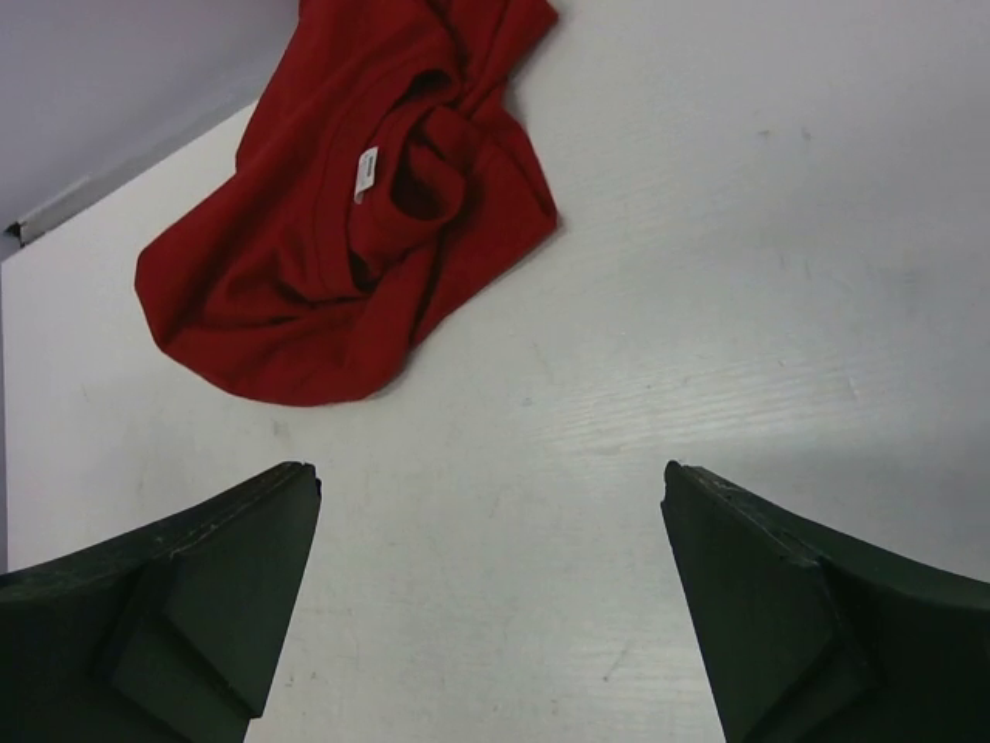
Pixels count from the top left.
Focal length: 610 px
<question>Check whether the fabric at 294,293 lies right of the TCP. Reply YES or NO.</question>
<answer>NO</answer>
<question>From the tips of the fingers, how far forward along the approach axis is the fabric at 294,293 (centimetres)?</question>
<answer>19.2 cm</answer>
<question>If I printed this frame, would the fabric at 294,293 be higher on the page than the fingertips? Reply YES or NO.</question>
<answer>YES</answer>
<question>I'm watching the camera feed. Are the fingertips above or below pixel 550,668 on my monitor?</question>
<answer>above</answer>
